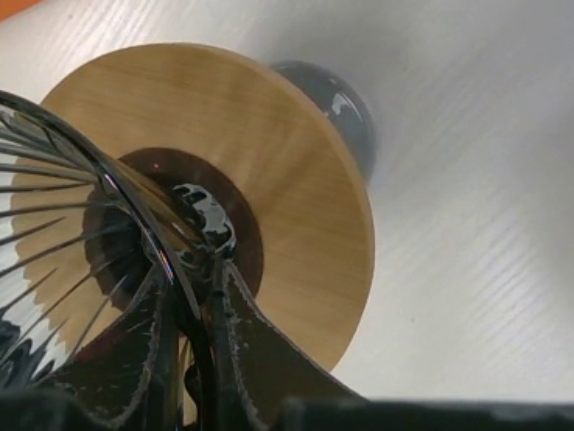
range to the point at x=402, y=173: 30.1 centimeters
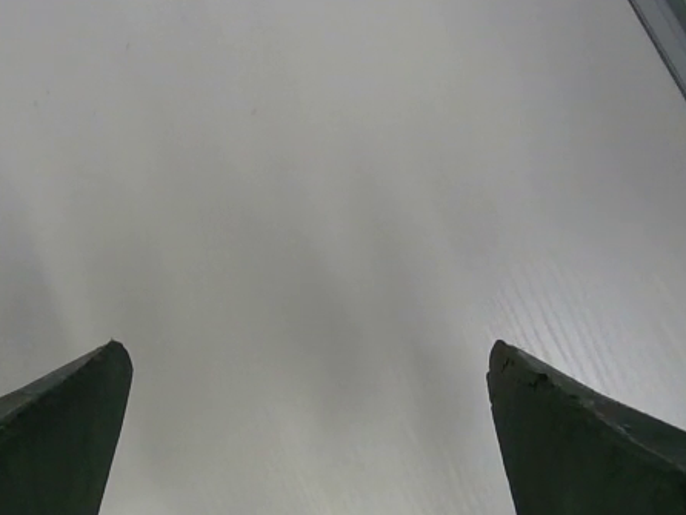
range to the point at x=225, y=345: 28.6 centimeters
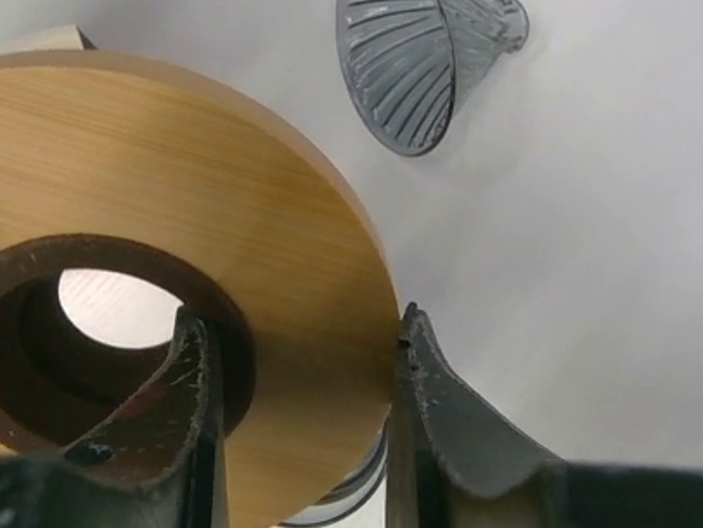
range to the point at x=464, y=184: 38.9 centimeters
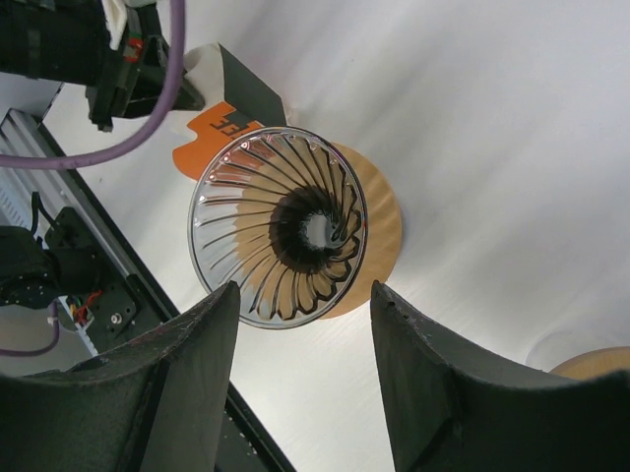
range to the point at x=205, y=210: 23.4 centimeters
